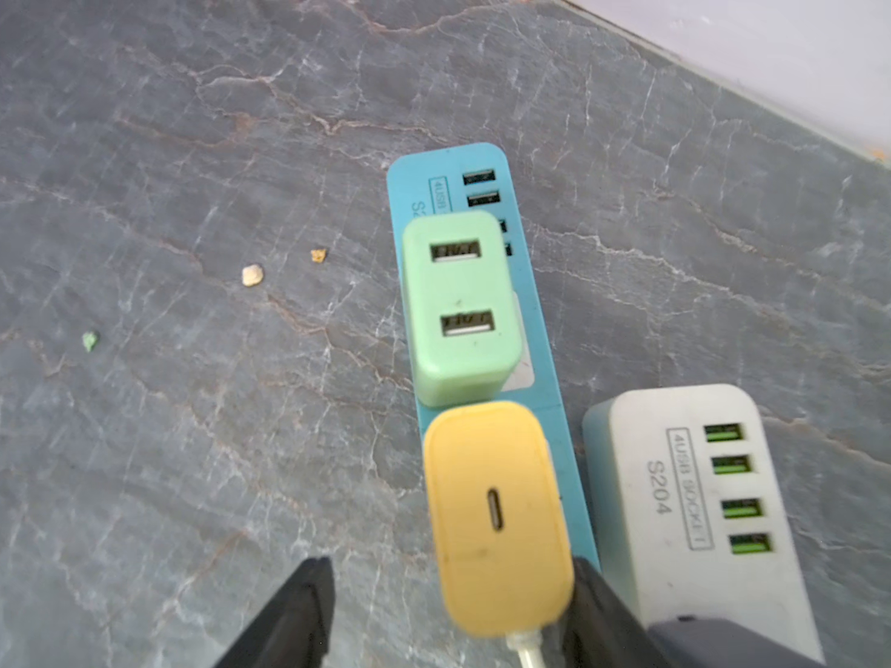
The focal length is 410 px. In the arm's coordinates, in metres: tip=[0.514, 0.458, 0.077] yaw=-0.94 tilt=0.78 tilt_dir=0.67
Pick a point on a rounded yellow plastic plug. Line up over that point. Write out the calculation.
Rounded yellow plastic plug: pixel (490, 516)
Spot straight below the gripper: (440, 589)
Offset right in the picture ≈ 0.010 m
Offset up in the picture ≈ 0.016 m
Picture right, in the arm's axes = (cos(yaw), sin(yaw)) = (cos(-0.94), sin(-0.94)) = (0.590, -0.808)
Picture up, in the arm's axes = (-sin(yaw), cos(yaw)) = (0.808, 0.590)
Move = offset right × picture right + offset up × picture up = 0.010 × (0.590, -0.808) + 0.016 × (0.808, 0.590) = (0.019, 0.001) m
Target = tip + move = (0.514, 0.458) + (0.019, 0.001) = (0.533, 0.459) m
Length of the move = √(0.019² + 0.001²) = 0.019 m
Lined up already (within 0.02 m)? 0.019 < 0.02, so yes
